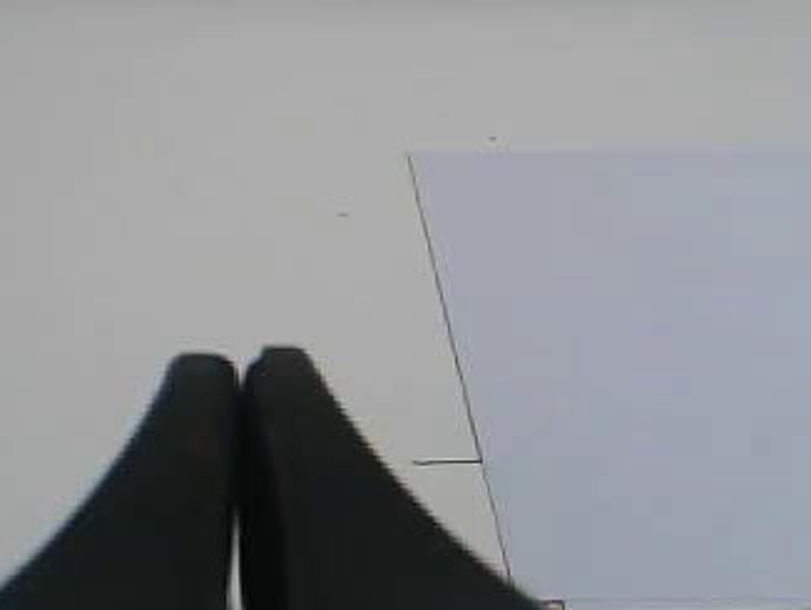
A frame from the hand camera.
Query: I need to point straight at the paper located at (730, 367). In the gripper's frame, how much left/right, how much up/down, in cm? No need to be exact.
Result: Right by 16 centimeters and down by 13 centimeters.
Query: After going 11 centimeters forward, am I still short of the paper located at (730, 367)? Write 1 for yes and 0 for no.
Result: 1
